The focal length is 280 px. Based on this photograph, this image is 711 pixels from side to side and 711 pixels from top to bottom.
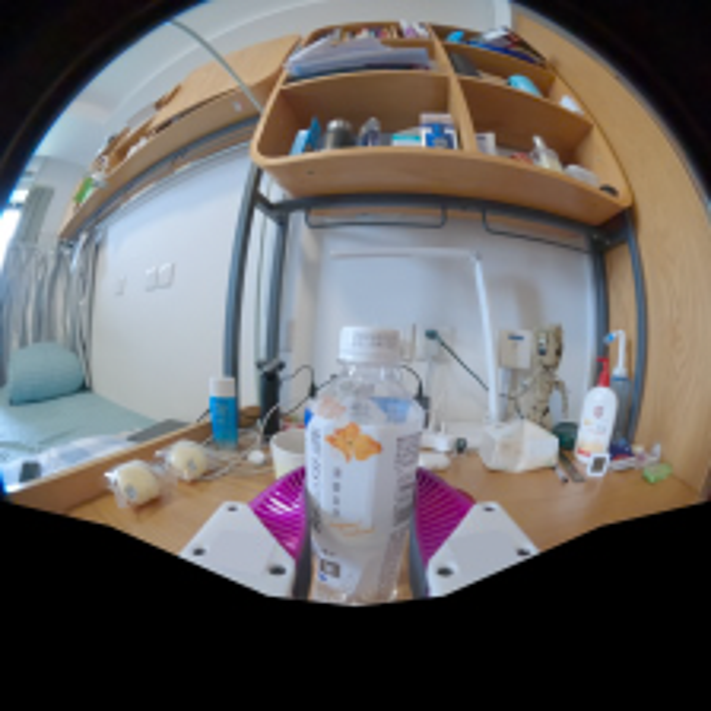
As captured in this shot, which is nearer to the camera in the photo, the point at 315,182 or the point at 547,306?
the point at 315,182

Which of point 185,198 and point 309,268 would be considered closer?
point 309,268

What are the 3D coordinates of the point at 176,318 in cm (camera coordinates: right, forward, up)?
(-59.9, 77.1, 11.6)

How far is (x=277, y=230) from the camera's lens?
0.638 metres

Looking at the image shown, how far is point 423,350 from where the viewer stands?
2.037 ft

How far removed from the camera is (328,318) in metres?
0.665

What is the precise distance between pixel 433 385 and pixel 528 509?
15.23 inches

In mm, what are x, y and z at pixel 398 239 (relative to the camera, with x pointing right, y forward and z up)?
(99, 624, 275)

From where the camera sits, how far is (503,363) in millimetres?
548

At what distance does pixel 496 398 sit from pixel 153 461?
61.8cm

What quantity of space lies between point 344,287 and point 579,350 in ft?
2.094

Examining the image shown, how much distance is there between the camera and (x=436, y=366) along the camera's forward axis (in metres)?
0.622

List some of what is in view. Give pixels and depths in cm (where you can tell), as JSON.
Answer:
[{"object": "pale wall", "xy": [192, 287], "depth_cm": 75.4}, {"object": "wooden desk", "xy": [96, 484]}]

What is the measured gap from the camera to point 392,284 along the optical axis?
633 millimetres

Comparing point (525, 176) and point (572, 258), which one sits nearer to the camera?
point (525, 176)

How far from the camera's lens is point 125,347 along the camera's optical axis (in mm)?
845

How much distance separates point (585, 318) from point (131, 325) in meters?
1.544

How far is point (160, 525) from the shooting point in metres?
0.192
